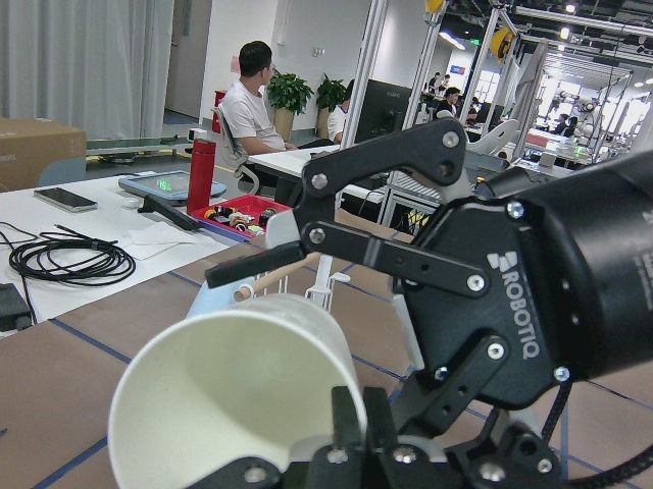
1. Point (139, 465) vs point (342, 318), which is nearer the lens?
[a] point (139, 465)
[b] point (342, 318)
a
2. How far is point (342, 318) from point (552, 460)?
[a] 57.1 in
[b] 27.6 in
b
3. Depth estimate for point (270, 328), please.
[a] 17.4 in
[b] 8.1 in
b
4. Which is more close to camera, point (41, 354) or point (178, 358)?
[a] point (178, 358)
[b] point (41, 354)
a
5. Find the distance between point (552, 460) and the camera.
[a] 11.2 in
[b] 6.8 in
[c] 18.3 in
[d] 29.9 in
b
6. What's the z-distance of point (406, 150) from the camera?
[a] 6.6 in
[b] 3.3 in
a
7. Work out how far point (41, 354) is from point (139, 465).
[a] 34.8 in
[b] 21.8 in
b
